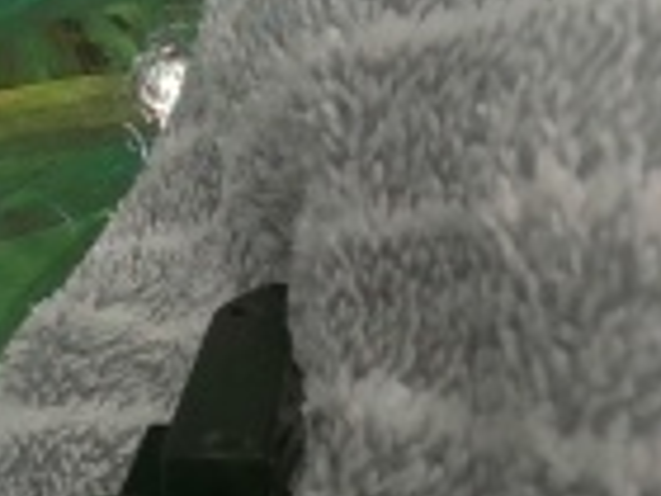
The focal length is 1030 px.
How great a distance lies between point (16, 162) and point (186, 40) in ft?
0.10

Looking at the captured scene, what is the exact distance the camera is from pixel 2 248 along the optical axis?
14.1cm

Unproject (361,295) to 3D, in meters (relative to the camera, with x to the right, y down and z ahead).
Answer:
(0.002, 0.003, 0.073)

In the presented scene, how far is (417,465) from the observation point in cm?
6.6

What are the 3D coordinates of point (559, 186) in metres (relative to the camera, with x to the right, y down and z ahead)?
(0.014, -0.004, 0.061)

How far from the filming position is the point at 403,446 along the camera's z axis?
0.07 meters

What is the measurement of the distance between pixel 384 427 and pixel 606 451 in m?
0.02

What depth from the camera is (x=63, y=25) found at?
157 millimetres

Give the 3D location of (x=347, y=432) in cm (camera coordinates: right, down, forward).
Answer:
(0.1, 1.3, 7.0)

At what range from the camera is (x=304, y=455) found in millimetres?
74

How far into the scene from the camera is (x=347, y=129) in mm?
77

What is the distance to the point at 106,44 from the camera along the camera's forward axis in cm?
15.5

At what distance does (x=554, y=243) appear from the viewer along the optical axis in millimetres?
60

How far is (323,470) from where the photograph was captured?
7.1 cm
